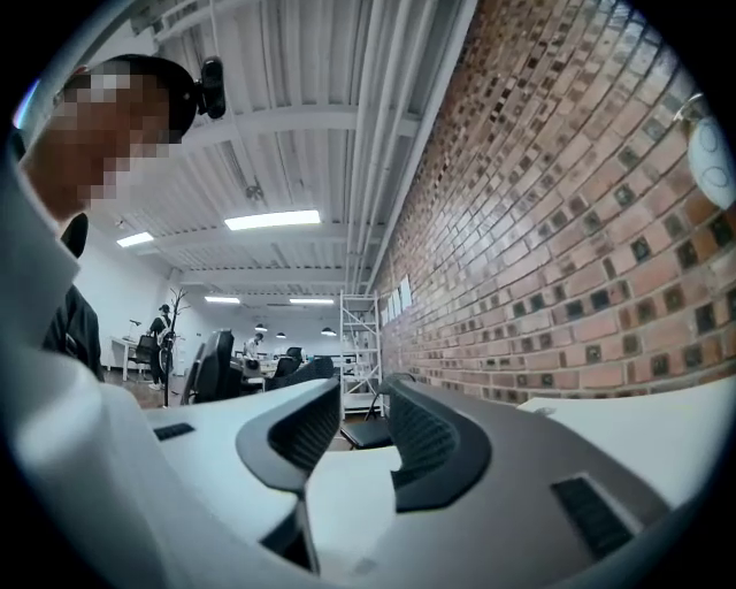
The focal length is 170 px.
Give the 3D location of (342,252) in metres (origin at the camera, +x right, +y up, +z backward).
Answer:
(-0.499, 0.824, -3.602)

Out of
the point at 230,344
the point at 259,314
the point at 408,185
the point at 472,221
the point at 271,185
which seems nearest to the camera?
the point at 230,344

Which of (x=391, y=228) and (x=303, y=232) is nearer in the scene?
(x=391, y=228)

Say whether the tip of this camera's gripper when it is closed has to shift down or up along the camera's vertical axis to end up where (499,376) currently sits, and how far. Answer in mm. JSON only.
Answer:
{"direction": "down", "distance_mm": 277}

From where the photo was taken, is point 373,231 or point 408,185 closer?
point 408,185

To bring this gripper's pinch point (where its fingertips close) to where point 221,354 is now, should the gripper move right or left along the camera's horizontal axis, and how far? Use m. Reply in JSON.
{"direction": "left", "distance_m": 0.089}

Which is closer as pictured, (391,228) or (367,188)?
(367,188)

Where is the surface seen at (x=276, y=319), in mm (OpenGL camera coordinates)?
(-2674, -836, -4849)

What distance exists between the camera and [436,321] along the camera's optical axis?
3.485ft

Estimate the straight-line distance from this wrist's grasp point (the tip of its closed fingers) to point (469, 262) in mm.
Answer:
839

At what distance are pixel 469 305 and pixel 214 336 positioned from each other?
0.888 metres

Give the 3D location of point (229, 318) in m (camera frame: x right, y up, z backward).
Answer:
(-4.400, -0.862, -4.740)

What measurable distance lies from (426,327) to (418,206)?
0.977m

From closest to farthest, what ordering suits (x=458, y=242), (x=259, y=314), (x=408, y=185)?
(x=458, y=242), (x=408, y=185), (x=259, y=314)

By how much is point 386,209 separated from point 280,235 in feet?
5.843

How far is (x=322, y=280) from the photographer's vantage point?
4180 millimetres

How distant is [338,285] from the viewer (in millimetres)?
4878

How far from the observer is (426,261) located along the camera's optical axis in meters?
1.223

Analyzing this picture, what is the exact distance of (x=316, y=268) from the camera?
418.7 cm

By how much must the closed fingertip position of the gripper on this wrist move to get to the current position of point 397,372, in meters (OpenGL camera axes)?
(0.358, -0.844, -1.704)

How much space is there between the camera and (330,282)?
13.781 ft

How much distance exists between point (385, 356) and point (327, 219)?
2303 mm

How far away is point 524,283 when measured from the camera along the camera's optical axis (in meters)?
0.459

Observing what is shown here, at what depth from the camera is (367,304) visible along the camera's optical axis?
3476 millimetres

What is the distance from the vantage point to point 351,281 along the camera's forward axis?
4.053 metres

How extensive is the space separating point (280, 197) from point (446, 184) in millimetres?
2239

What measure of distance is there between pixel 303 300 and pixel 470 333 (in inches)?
173.86
